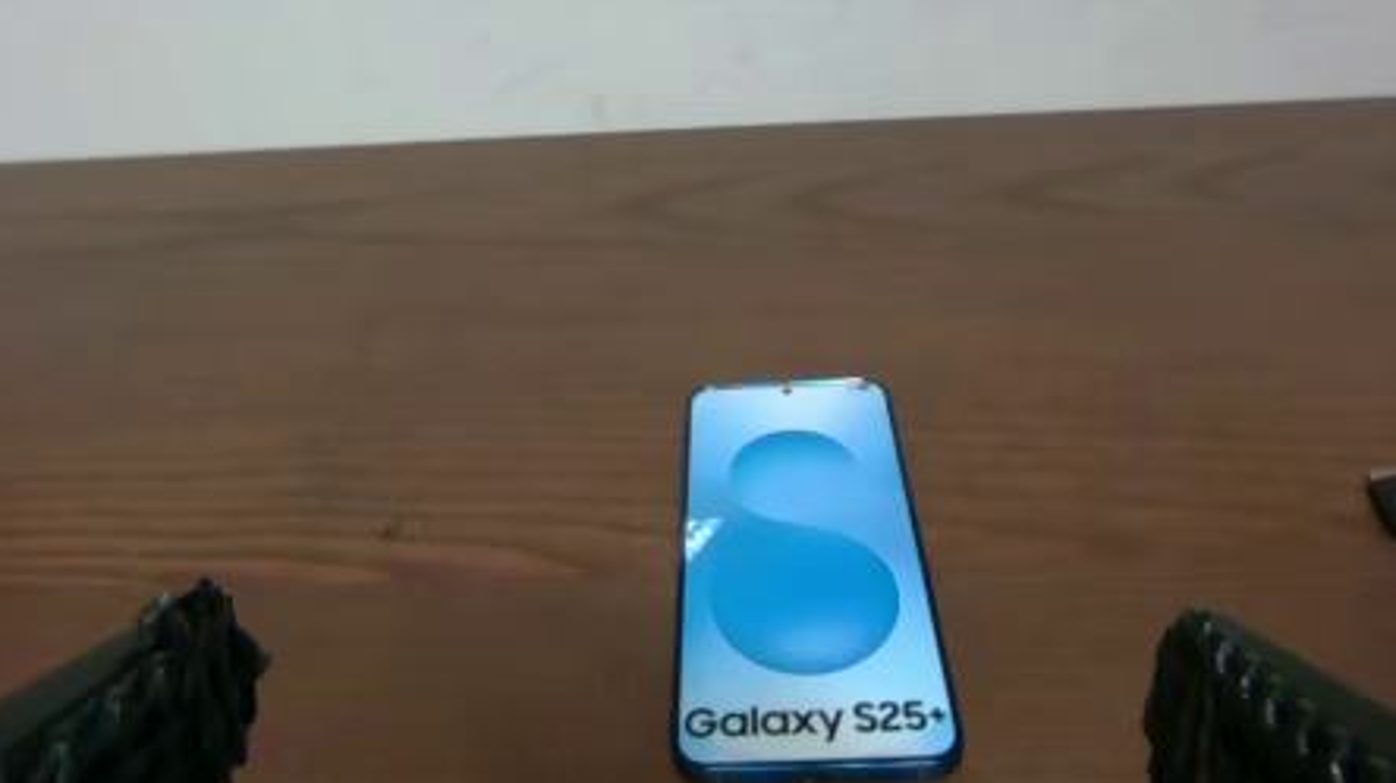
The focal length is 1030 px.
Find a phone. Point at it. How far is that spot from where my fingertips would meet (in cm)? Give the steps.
Where the fingertips would meet: at (689, 671), depth ≈ 9.5 cm
Phone: at (812, 668), depth ≈ 27.9 cm
Forward = object depth - fingertip depth = 27.9 - 9.5 = 18.4 cm
Right of the fingertips ≈ 3.2 cm
Down from the fingertips ≈ 6.4 cm
Distance = sqrt(forward^2 + right^2 + down^2) = sqrt(18.4^2 + 3.2^2 + 6.4^2) = 19.7 cm
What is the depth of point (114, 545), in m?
0.34
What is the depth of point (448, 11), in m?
0.57
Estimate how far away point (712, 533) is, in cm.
32.3
